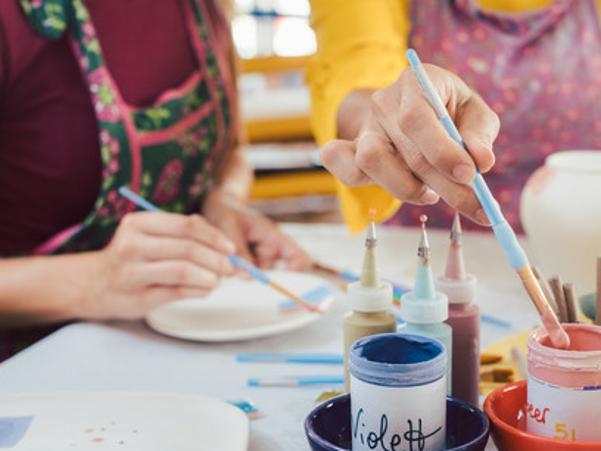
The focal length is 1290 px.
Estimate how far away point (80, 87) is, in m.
1.180
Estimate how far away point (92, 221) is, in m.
1.195
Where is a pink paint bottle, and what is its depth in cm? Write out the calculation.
Location: (461, 322)
Endpoints: (455, 215), (470, 403)
Size in pixels = √((470 - 455)² + (403 - 215)²) = 189 px
True size ≈ 12.5 cm
Depth = focal length · true size / size in pixels = 1290 · 12.5 / 189 = 85.3 cm
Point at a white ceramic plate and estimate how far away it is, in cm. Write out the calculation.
Location: (239, 310)
Endpoints: (150, 326), (332, 292)
Size in pixels = √((332 - 150)² + (326 - 292)²) = 185 px
True size ≈ 15.9 cm
Depth = focal length · true size / size in pixels = 1290 · 15.9 / 185 = 110.9 cm
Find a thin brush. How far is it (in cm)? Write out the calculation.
Location: (495, 214)
Endpoints: (410, 49), (563, 347)
Size in pixels = √((563 - 410)² + (347 - 49)²) = 335 px
True size ≈ 20.2 cm
Depth = focal length · true size / size in pixels = 1290 · 20.2 / 335 = 77.8 cm
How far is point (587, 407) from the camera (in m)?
0.759
